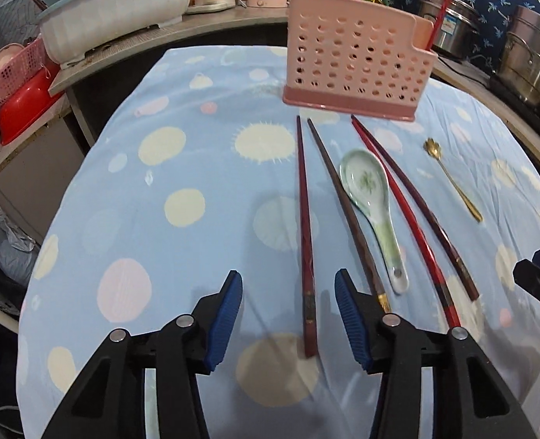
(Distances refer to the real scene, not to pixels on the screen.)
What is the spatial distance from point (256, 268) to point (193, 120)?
185 mm

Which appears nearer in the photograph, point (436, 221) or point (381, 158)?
point (436, 221)

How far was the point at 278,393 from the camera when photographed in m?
0.11

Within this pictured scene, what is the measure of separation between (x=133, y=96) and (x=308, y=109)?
0.832 feet

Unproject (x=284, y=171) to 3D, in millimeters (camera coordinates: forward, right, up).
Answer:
(209, 13, 43)

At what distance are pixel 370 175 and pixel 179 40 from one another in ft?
1.59

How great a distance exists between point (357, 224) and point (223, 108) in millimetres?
204

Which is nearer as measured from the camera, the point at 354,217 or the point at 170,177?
the point at 354,217

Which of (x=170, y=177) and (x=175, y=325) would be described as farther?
(x=170, y=177)

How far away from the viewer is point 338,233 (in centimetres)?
17.4

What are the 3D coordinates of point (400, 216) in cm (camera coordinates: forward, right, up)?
(18.2, 11.0, 0.2)

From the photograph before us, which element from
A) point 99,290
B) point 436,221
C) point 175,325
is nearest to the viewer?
point 175,325

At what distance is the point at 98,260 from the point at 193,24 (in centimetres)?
53.1

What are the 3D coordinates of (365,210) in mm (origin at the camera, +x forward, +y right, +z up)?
(183, 77, 7)

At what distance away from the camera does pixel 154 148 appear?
221 millimetres

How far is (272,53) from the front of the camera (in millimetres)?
348

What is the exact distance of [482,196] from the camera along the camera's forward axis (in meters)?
0.20

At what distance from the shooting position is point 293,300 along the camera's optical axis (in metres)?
0.15

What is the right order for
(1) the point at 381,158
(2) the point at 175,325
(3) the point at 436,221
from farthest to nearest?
1. (1) the point at 381,158
2. (3) the point at 436,221
3. (2) the point at 175,325

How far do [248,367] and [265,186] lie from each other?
138 mm

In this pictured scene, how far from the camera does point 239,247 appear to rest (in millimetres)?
167

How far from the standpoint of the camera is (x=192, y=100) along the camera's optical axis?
271 millimetres

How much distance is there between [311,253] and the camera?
16.2 cm
